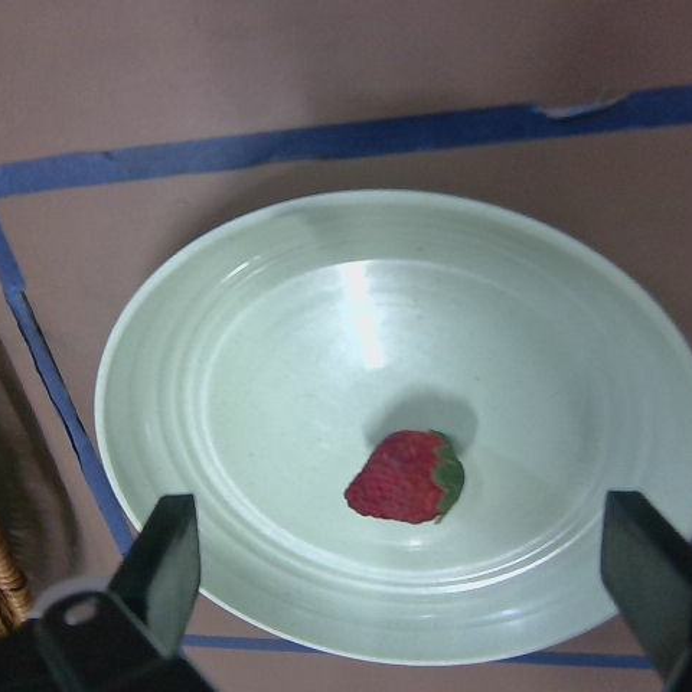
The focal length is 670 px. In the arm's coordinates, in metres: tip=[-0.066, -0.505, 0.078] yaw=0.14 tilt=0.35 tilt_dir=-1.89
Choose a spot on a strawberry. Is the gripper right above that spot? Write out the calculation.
Strawberry: at (411, 479)
Spot straight below the gripper: (421, 365)
Offset right in the picture ~ 0.000 m
Offset up in the picture ~ -0.029 m
Picture right, in the arm's axes = (cos(yaw), sin(yaw)) = (cos(0.14), sin(0.14)) = (0.990, 0.140)
Picture up, in the arm's axes = (-sin(yaw), cos(yaw)) = (-0.140, 0.990)
Move = offset right * picture right + offset up * picture up = 0.000 * (0.990, 0.140) + (-0.029) * (-0.140, 0.990) = (0.004, -0.029) m
New position = tip + move = (-0.066, -0.505) + (0.004, -0.029) = (-0.062, -0.534) m
Length of the move = sqrt(0.004**2 + (-0.029)**2) = 0.029 m
Lined up (within 0.02 m)? 0.029 >= 0.02, so no
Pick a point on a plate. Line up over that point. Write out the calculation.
Plate: at (327, 323)
Spot straight below the gripper: (421, 365)
Offset right in the picture ~ -0.029 m
Offset up in the picture ~ 0.015 m
Picture right, in the arm's axes = (cos(yaw), sin(yaw)) = (cos(0.14), sin(0.14)) = (0.990, 0.140)
Picture up, in the arm's axes = (-sin(yaw), cos(yaw)) = (-0.140, 0.990)
Move = offset right * picture right + offset up * picture up = -0.029 * (0.990, 0.140) + 0.015 * (-0.140, 0.990) = (-0.031, 0.011) m
New position = tip + move = (-0.066, -0.505) + (-0.031, 0.011) = (-0.097, -0.494) m
Length of the move = sqrt((-0.031)**2 + 0.011**2) = 0.033 m
Lined up already (within 0.02 m)? 0.033 >= 0.02, so no
